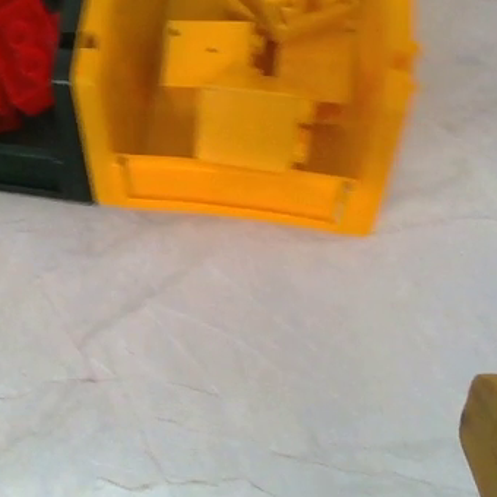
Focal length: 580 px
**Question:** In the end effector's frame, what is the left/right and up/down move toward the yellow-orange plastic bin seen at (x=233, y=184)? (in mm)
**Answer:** Right 25 mm / down 29 mm.

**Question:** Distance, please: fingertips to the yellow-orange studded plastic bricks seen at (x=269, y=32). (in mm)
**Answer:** 197 mm.

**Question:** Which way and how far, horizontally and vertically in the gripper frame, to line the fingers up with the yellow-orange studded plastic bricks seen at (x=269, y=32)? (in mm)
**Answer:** Right 43 mm / up 25 mm.

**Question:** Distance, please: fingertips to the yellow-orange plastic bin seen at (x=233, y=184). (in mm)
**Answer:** 153 mm.

